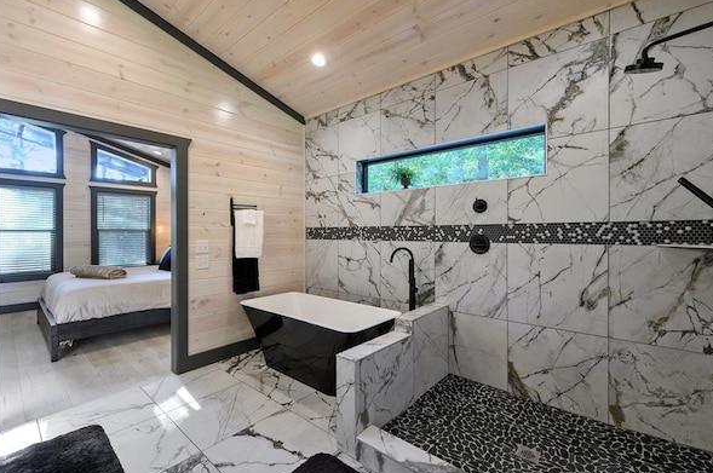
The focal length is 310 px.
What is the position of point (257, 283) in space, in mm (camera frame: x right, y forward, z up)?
(-1052, 3318, -496)

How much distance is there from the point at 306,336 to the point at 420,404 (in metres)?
0.97

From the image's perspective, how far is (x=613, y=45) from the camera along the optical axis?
1.99m

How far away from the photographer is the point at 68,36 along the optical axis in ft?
7.33

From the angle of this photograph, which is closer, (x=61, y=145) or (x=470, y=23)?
(x=470, y=23)

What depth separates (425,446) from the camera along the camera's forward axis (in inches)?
71.7

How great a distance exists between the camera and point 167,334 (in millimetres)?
3981

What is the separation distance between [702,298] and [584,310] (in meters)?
0.55

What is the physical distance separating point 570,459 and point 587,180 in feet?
5.43

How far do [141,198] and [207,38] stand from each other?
4.59 m

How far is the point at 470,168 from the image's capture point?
2.70m

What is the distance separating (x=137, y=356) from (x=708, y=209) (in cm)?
470

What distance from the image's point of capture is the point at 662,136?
1855 mm

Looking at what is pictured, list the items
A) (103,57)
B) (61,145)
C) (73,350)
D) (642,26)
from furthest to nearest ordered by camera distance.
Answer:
(61,145) > (73,350) > (103,57) > (642,26)

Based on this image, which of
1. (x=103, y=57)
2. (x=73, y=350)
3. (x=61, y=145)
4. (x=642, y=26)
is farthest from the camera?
(x=61, y=145)

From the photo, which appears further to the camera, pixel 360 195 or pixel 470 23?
pixel 360 195

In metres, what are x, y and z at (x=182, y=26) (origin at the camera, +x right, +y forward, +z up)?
(-1.56, 2.77, 1.88)

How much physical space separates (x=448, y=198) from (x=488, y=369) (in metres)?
1.40

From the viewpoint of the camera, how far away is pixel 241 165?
3.25 metres

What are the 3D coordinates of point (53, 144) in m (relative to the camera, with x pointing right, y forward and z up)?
(-5.15, 5.27, 1.57)

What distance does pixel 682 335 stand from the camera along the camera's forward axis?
183 cm

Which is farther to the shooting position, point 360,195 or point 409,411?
point 360,195

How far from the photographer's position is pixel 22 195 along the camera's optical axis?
5014mm
